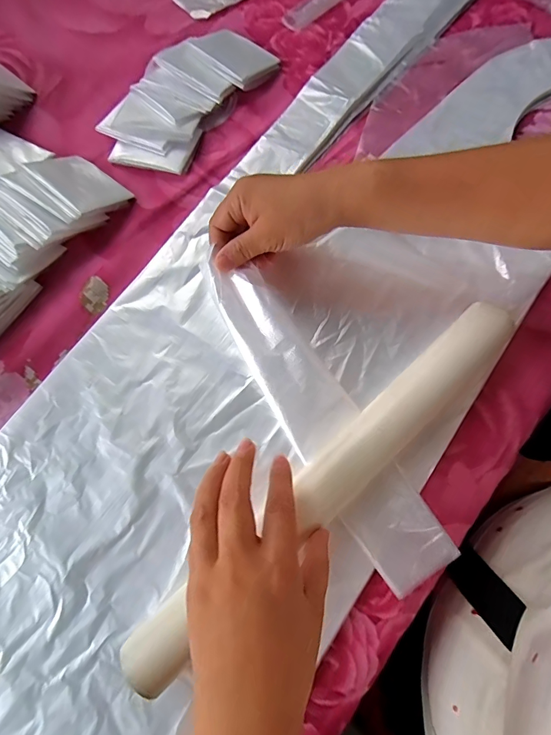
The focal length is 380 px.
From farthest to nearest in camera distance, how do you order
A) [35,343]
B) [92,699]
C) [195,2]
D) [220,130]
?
1. [195,2]
2. [220,130]
3. [35,343]
4. [92,699]

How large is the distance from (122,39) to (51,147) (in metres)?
0.16

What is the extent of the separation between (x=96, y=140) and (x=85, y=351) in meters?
0.23

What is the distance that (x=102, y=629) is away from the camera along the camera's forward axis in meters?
0.28

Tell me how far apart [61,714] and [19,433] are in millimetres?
201

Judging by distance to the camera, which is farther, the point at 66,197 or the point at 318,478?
the point at 66,197

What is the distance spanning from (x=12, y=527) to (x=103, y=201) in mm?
293

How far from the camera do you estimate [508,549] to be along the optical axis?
314mm

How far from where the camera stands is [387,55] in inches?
16.07

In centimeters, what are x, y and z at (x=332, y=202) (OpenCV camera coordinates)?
(4.1, -11.8, 27.4)

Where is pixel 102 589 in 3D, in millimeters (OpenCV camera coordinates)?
(-129, 165, 284)

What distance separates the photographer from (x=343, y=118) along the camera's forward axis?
0.39 m

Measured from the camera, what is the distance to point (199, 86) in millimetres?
397

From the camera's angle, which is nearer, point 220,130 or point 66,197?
point 66,197

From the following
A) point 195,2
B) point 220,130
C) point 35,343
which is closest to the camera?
point 35,343

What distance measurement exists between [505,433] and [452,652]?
0.18 m

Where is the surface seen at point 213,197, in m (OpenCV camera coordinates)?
(-0.059, -0.165, 0.370)

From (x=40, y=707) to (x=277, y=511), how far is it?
231 millimetres

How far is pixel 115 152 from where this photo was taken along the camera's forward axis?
15.52 inches

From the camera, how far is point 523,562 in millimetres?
299

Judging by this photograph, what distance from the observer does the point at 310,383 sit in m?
0.31

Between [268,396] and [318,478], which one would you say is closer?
[318,478]

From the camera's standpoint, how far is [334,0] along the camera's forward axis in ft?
1.43
